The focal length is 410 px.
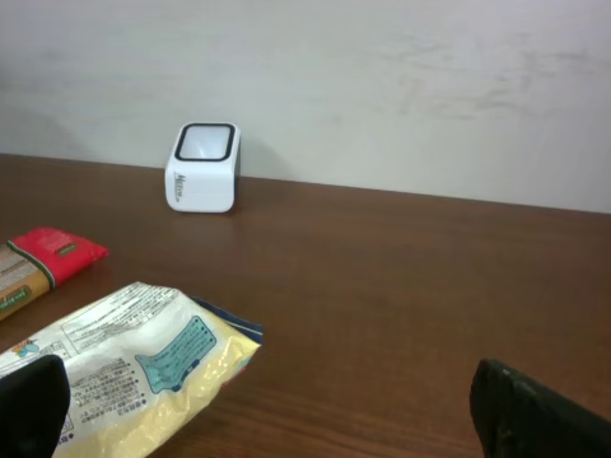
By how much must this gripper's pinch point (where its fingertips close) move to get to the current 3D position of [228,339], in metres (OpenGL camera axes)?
(-0.043, -0.039, -0.178)

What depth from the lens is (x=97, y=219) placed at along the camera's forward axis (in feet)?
1.690

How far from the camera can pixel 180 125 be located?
0.638 meters

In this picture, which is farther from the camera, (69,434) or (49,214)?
(49,214)

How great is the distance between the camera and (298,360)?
1.075ft

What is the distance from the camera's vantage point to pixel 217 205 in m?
0.534

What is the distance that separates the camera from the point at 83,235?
47.8 centimetres

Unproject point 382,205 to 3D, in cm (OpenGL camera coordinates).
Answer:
(10.5, 3.3, -58.4)

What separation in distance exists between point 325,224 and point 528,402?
0.455 metres

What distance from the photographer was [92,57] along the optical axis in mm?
612

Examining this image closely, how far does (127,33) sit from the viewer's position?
0.585 metres

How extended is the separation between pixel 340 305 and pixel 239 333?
137 millimetres

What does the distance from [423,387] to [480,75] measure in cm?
40.5

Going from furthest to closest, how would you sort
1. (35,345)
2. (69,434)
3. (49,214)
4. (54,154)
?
(54,154) → (49,214) → (35,345) → (69,434)

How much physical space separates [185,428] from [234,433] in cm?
3.4

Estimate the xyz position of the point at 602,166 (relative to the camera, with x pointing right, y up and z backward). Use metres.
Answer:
(0.382, 0.081, -0.565)

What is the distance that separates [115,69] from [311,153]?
0.332m

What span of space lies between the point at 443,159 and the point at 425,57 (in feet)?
0.457

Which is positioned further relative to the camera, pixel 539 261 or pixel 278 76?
pixel 278 76

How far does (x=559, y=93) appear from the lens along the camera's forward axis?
0.534 m

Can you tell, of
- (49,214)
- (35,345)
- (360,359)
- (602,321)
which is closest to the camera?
(35,345)

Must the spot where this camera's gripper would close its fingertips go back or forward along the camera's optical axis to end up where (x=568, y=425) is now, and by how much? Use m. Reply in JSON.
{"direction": "back", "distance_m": 0.025}

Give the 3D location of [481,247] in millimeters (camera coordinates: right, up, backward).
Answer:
(203, -21, -498)

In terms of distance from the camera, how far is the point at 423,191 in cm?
62.2

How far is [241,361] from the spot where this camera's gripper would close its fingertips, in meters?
0.187

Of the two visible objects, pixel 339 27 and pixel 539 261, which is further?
pixel 339 27

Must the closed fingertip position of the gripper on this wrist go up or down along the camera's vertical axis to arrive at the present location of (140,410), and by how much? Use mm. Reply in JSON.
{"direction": "down", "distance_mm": 77}
